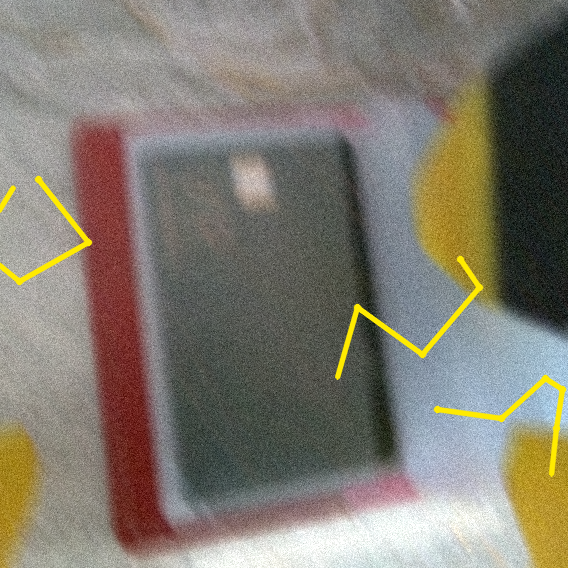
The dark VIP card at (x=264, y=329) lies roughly 33 millimeters from the fingertips.
